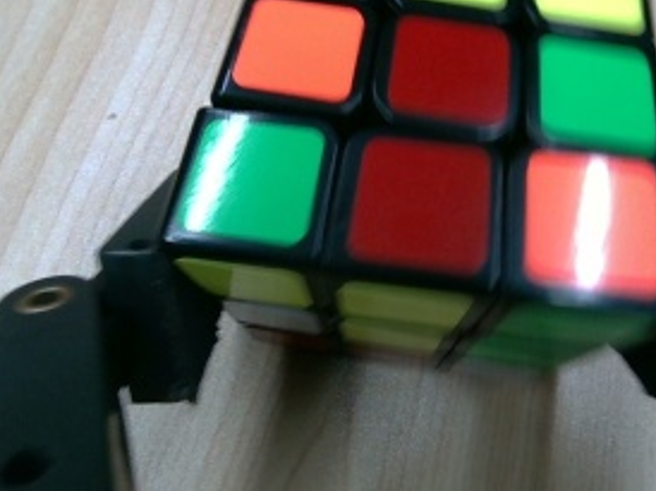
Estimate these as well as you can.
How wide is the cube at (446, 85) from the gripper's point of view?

around 1.7cm

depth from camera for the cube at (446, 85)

around 6.2cm

